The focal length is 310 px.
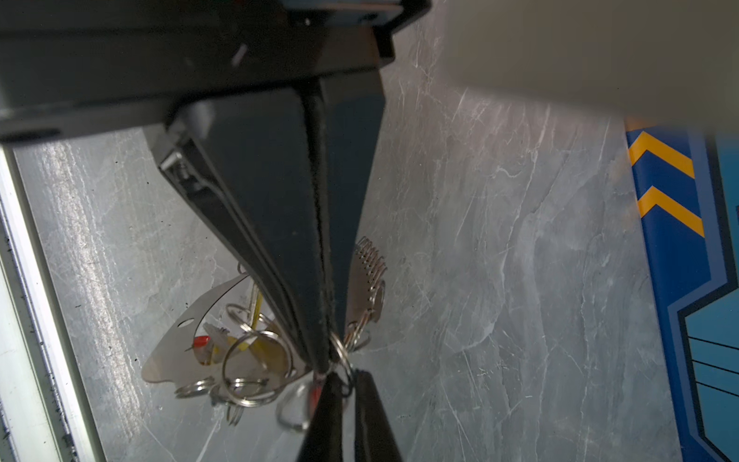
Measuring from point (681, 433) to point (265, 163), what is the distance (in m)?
0.84

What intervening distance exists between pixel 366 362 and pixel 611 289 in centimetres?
39.7

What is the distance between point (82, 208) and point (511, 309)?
17.19 inches

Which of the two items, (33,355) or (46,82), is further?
(33,355)

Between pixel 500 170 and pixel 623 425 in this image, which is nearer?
pixel 500 170

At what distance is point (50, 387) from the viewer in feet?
0.70

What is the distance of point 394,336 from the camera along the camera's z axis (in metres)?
0.33

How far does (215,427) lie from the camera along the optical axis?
10.22 inches

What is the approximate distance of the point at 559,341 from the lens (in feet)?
1.45

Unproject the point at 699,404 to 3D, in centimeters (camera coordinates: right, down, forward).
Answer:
(53.5, 26.2, 57.4)

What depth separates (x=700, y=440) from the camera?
58.8 cm

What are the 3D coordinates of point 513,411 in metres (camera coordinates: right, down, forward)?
(0.171, 0.202, 0.407)

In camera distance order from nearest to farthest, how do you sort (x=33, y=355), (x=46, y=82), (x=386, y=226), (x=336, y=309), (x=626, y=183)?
(x=46, y=82), (x=336, y=309), (x=33, y=355), (x=386, y=226), (x=626, y=183)

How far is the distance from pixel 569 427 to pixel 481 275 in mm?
246

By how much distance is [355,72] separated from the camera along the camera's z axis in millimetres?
72

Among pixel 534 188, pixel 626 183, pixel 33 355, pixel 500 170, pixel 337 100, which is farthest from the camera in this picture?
pixel 626 183

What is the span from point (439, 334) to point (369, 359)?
85 mm

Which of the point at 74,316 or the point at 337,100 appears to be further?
the point at 74,316

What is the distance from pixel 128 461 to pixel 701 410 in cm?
80.3

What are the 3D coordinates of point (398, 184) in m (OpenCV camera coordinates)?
(0.029, -0.046, 0.329)

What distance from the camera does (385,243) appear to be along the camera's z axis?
0.32 m

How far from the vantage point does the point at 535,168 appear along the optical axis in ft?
1.37

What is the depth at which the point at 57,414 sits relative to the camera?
0.21 metres
